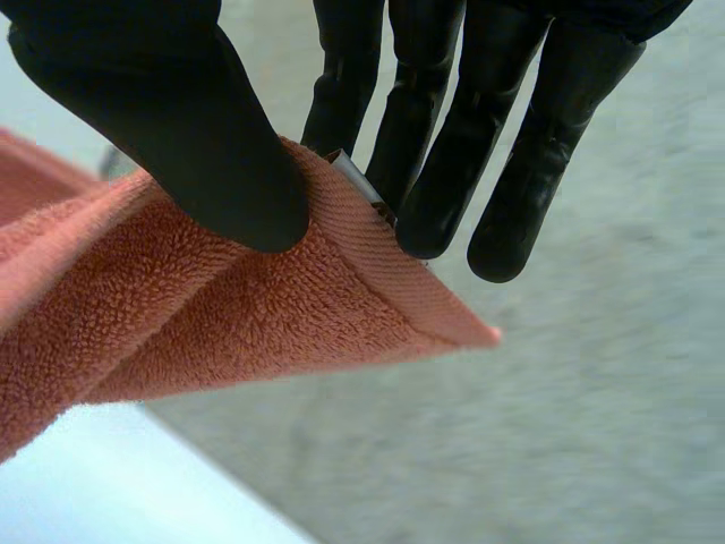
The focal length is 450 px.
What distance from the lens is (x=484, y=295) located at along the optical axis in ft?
1.978

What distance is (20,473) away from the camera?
0.483 m

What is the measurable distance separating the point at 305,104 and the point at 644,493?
71.6 cm

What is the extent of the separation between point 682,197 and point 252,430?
2.181ft

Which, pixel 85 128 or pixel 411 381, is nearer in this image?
pixel 411 381

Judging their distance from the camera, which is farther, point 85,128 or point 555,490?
point 85,128

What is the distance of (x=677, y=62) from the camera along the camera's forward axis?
0.568 metres

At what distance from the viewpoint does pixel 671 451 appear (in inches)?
20.08

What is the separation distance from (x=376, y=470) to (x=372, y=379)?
0.123m

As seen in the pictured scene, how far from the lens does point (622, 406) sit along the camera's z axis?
0.532m

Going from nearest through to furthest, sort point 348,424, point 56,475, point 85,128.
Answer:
point 56,475, point 348,424, point 85,128

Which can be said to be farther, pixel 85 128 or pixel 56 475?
pixel 85 128

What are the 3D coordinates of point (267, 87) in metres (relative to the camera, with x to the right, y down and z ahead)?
(-0.157, -0.313, 0.771)

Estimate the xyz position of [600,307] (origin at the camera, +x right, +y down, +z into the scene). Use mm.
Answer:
(304, 49, 556)

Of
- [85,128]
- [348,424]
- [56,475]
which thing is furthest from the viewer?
[85,128]

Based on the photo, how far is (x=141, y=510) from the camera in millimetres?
515

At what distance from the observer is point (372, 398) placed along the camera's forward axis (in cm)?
62.7

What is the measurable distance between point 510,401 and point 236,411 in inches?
15.91

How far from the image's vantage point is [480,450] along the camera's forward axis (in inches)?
22.56

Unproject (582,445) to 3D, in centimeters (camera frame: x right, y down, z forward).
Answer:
(27.3, 21.6, 53.9)

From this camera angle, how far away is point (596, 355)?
54.9 cm

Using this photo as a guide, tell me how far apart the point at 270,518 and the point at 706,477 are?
0.541 m

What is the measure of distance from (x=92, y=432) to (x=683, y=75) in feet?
3.002
